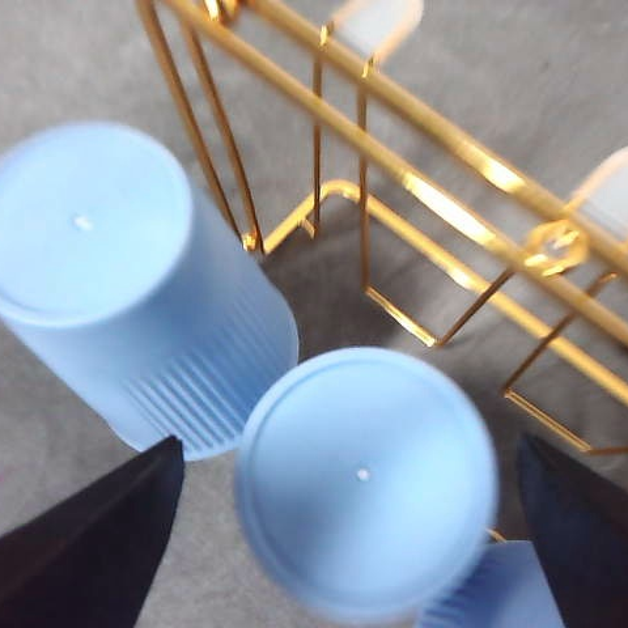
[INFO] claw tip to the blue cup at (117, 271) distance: 69mm
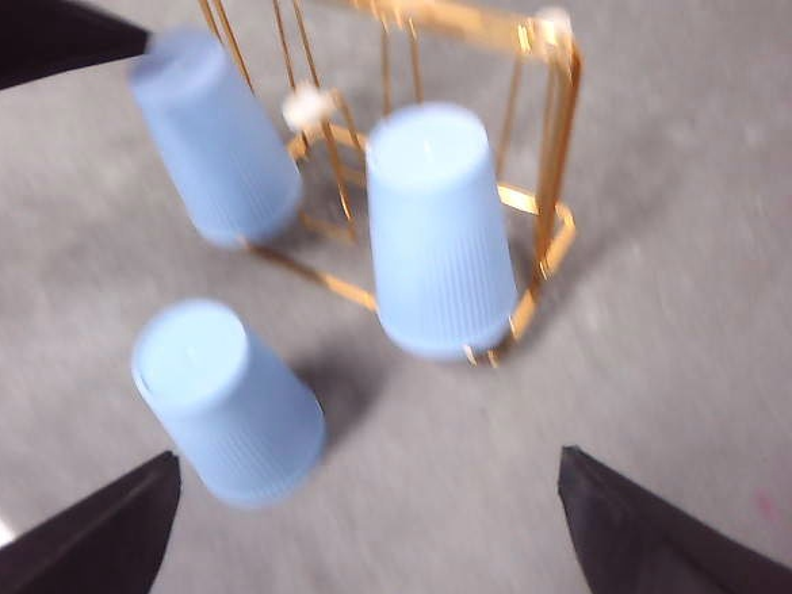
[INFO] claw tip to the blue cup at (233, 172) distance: 275mm
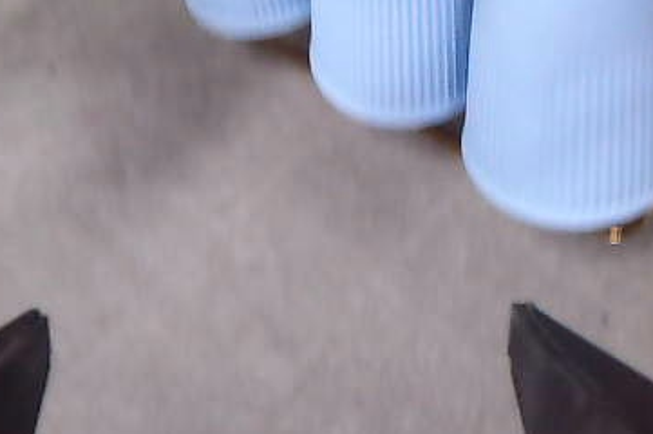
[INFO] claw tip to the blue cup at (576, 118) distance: 173mm
